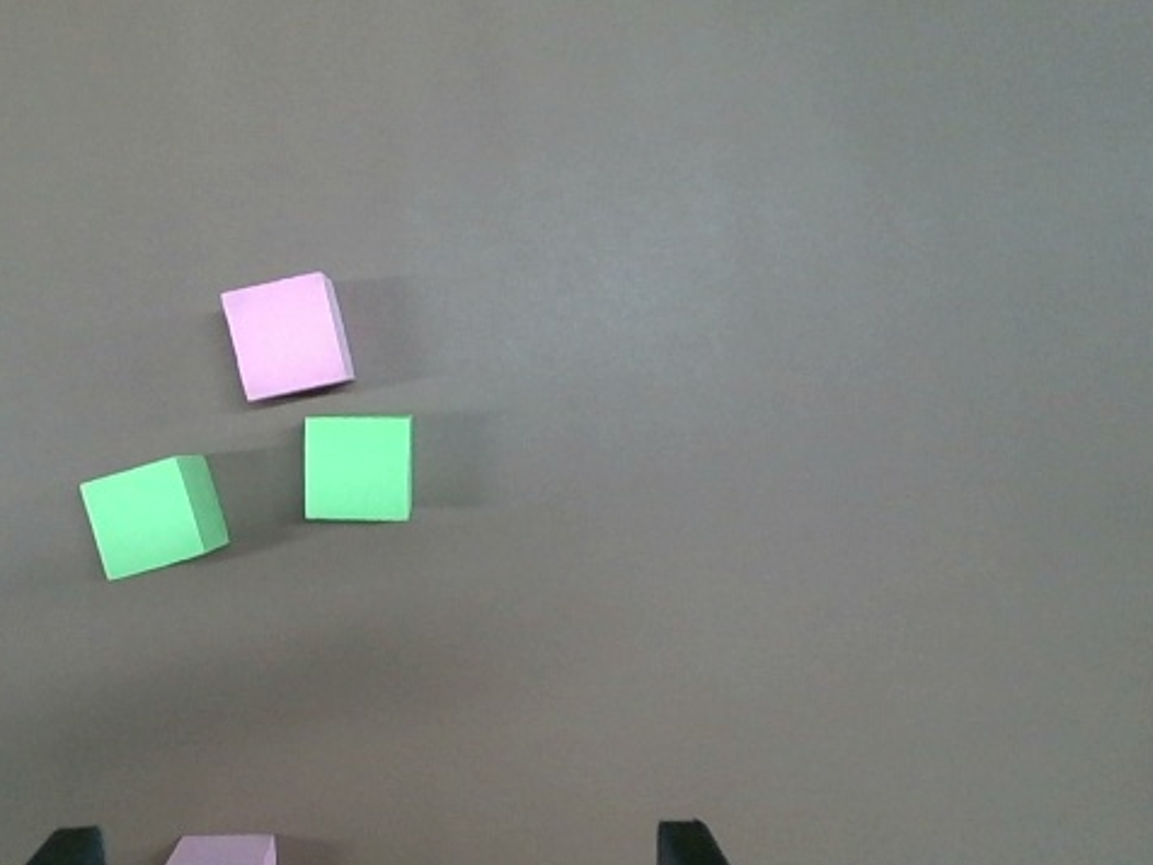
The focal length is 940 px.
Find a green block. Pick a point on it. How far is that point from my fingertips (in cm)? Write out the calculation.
Where the fingertips would meet: pixel (385, 837), depth ≈ 16.4 cm
Green block: pixel (153, 514), depth ≈ 54.0 cm
Ahead = object depth - fingertip depth = 54.0 - 16.4 = 37.6 cm
Right of the fingertips ≈ -15.8 cm
Down from the fingertips ≈ -4.9 cm
Straight-line distance = √(ahead² + right² + down²) = √(37.6² + (-15.8)² + (-4.9)²) = 41.1 cm
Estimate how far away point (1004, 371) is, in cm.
58.6
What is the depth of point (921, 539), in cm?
59.9
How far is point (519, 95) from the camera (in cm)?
57.1
